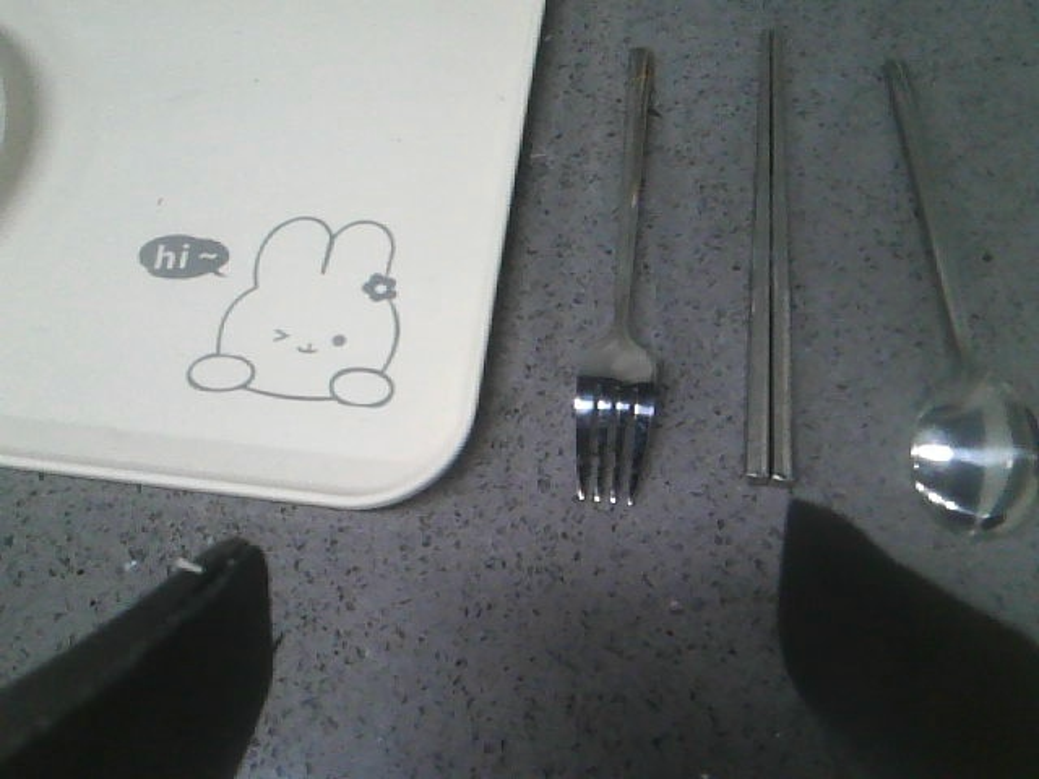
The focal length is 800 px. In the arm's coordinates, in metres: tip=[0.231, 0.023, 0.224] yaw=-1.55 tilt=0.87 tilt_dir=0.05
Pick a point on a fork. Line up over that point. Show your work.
Fork: at (614, 401)
Where the gripper would land: (551, 694)
Gap right in the picture ≈ 0.023 m
Gap up in the picture ≈ 0.084 m
Picture right, in the arm's axes = (cos(yaw), sin(yaw)) = (cos(-1.55), sin(-1.55)) = (0.021, -1.000)
Picture up, in the arm's axes = (-sin(yaw), cos(yaw)) = (1.000, 0.021)
Move = gap right × picture right + gap up × picture up = 0.023 × (0.021, -1.000) + 0.084 × (1.000, 0.021) = (0.084, -0.021) m
New position = tip + move = (0.231, 0.023) + (0.084, -0.021) = (0.315, 0.002) m
Distance to move = √(0.084² + (-0.021)²) = 0.087 m
Already lined up (within 0.02 m)? 0.087 ≥ 0.02, so no
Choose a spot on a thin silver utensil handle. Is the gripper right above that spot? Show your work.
Thin silver utensil handle: at (640, 60)
Where the gripper would land: (551, 694)
Gap right in the picture ≈ 0.043 m
Gap up in the picture ≈ 0.231 m
Picture right, in the arm's axes = (cos(yaw), sin(yaw)) = (cos(-1.55), sin(-1.55)) = (0.021, -1.000)
Picture up, in the arm's axes = (-sin(yaw), cos(yaw)) = (1.000, 0.021)
Move = gap right × picture right + gap up × picture up = 0.043 × (0.021, -1.000) + 0.231 × (1.000, 0.021) = (0.232, -0.038) m
New position = tip + move = (0.231, 0.023) + (0.232, -0.038) = (0.463, -0.015) m
Distance to move = √(0.232² + (-0.038)²) = 0.235 m
Lined up (within 0.02 m)? 0.235 ≥ 0.02, so no
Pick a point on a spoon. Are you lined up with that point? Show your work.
Spoon: at (976, 437)
Where the gripper would land: (551, 694)
Gap right in the picture ≈ 0.130 m
Gap up in the picture ≈ 0.070 m
Picture right, in the arm's axes = (cos(yaw), sin(yaw)) = (cos(-1.55), sin(-1.55)) = (0.021, -1.000)
Picture up, in the arm's axes = (-sin(yaw), cos(yaw)) = (1.000, 0.021)
Move = gap right × picture right + gap up × picture up = 0.130 × (0.021, -1.000) + 0.070 × (1.000, 0.021) = (0.073, -0.129) m
New position = tip + move = (0.231, 0.023) + (0.073, -0.129) = (0.304, -0.106) m
Distance to move = √(0.073² + (-0.129)²) = 0.148 m
Lined up (within 0.02 m)? 0.148 ≥ 0.02, so no
